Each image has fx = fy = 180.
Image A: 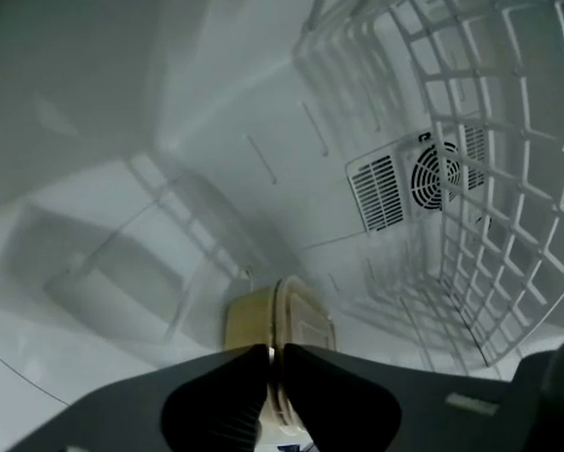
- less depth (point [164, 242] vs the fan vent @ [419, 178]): Point [164, 242].
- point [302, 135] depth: 0.164m.
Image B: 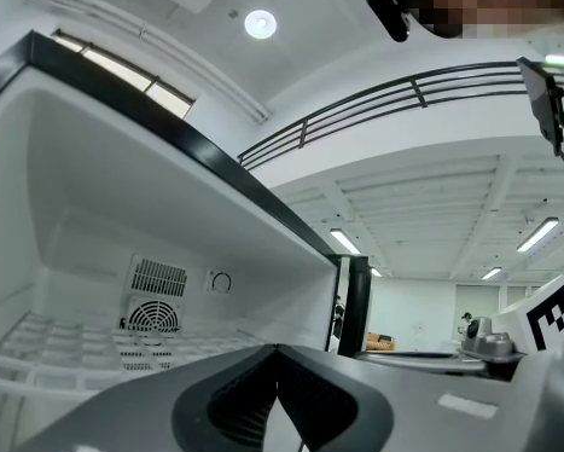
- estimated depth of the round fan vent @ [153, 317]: 0.216m.
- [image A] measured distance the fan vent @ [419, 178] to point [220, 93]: 0.215m.
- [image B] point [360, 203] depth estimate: 2.534m.
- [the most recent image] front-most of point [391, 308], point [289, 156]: Point [289, 156].
